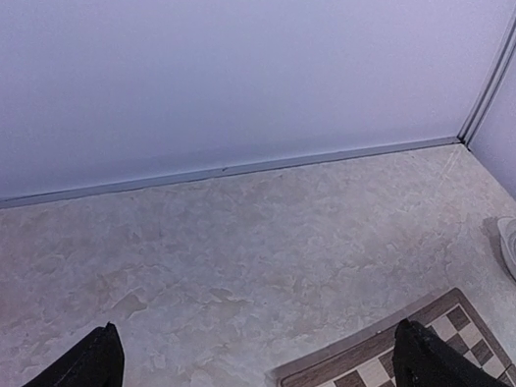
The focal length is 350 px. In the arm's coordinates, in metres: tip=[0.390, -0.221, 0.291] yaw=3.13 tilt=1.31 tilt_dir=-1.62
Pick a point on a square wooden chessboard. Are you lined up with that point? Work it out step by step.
Square wooden chessboard: pixel (354, 380)
Spot straight below the gripper: below the picture
Gap right in the picture ≈ 0.141 m
Gap up in the picture ≈ 0.056 m
Picture right, in the arm's axes = (cos(yaw), sin(yaw)) = (cos(3.13), sin(3.13)) = (-1.000, 0.012)
Picture up, in the arm's axes = (-sin(yaw), cos(yaw)) = (-0.012, -1.000)
Move = gap right · picture right + gap up · picture up = 0.141 · (-1.000, 0.012) + 0.056 · (-0.012, -1.000) = (-0.142, -0.054) m
Goal = tip + move = (0.390, -0.221) + (-0.142, -0.054) = (0.248, -0.275) m
Distance to move = √((-0.142)² + (-0.054)²) = 0.152 m
Lined up (within 0.02 m)? 0.152 ≥ 0.02, so no
